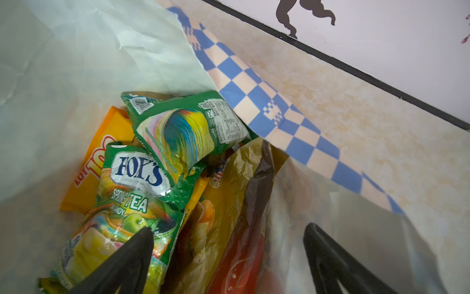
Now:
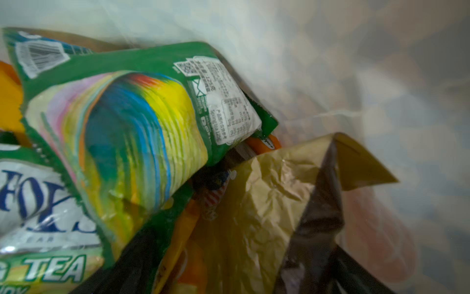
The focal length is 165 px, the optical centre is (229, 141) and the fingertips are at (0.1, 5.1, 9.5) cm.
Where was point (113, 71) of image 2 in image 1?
[172, 109]
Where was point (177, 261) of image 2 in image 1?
[195, 207]
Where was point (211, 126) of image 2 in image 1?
[216, 133]
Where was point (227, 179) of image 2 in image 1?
[225, 163]
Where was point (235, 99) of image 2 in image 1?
[230, 120]
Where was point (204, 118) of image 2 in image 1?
[213, 129]
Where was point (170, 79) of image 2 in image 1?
[196, 111]
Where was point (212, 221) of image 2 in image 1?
[218, 188]
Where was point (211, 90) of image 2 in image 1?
[216, 115]
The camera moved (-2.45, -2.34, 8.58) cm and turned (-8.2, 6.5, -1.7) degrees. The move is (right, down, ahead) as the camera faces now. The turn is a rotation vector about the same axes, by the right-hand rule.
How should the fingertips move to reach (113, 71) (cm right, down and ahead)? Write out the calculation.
Same point in image 1: (172, 109)
Lens distortion: small
Corrected for the turn = (172, 109) rotated by (8.2, -6.5, 1.7) degrees = (149, 79)
Parallax in x = 149 - 113 = 36 px
Pixels from centre = 149 - 229 = -80 px
Depth = (focal length * move right - pixels from centre * move ahead) / parallax = (165 * (-2.45) - (-80) * 8.58) / 36 = (-404.25 - (-686.4)) / 36 = 282.15 / 36 = 7.8 cm
Right of the camera: about -5.5 cm
Down from the camera: about -3.1 cm
From the fingertips = (right, down, depth) - fingertips = (-5.5, -3.1, 7.8) - (0.1, 5.1, 9.5) = (-5.6, -8.2, -1.7) cm
If I closed now, would that point be between the fingertips? no
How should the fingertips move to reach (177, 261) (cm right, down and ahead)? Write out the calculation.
Same point in image 1: (195, 207)
Lens distortion: small
Corrected for the turn = (195, 207) rotated by (8.2, -6.5, 1.7) degrees = (175, 181)
Parallax in y = 181 - 261 = -80 px
Pixels from centre = 181 - 141 = 40 px
Depth = (focal length * move down - pixels from centre * move ahead) / parallax = (165 * (-2.34) - 40 * 8.58) / (-80) = (-386.1 - 343.2) / (-80) = -729.3 / (-80) = 9.1 cm
Right of the camera: about -2.8 cm
Down from the camera: about 6.2 cm
From the fingertips = (right, down, depth) - fingertips = (-2.8, 6.2, 9.1) - (0.1, 5.1, 9.5) = (-2.9, 1.1, -0.4) cm
If I closed now, would that point be between the fingertips? maybe
